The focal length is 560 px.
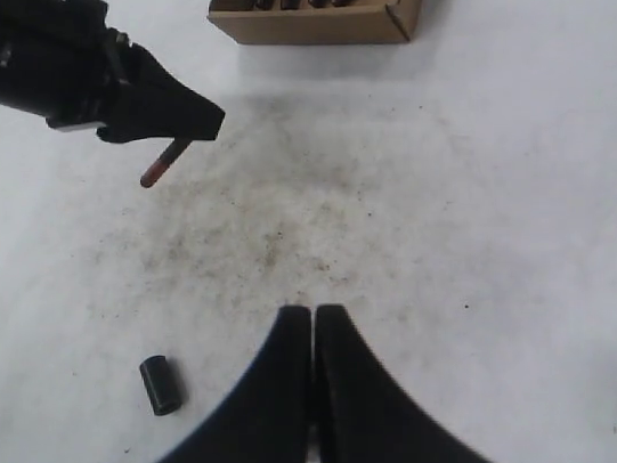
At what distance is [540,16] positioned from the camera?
0.327 metres

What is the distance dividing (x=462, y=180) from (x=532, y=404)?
0.402 feet

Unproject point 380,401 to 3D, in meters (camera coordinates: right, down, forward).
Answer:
(0.010, 0.024, 0.081)

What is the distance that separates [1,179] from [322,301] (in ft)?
1.230

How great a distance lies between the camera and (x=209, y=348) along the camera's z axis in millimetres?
374

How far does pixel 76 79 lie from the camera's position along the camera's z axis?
0.931 feet

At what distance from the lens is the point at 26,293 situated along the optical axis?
0.476m

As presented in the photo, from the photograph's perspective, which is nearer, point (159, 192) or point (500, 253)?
point (500, 253)

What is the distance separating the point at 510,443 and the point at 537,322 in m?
0.059

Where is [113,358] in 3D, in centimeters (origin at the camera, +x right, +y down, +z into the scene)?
(-13.9, 9.0, 41.1)

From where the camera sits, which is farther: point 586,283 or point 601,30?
point 601,30

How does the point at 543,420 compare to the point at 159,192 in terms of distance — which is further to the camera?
the point at 159,192

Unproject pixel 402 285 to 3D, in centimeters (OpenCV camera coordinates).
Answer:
(5.4, 3.1, 32.3)

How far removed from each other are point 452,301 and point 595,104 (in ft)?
0.432

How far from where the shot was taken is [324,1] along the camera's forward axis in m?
0.408

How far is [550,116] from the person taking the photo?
1.010ft

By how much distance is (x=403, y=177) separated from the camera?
13.43 inches

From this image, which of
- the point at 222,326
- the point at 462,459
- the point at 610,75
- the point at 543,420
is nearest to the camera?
the point at 462,459

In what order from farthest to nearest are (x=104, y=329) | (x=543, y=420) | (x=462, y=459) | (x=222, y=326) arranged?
(x=104, y=329)
(x=222, y=326)
(x=543, y=420)
(x=462, y=459)

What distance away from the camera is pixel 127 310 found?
1.371ft

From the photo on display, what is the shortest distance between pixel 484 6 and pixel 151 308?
305 millimetres

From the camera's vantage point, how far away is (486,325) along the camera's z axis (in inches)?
11.63

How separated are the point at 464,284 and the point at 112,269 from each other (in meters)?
0.270
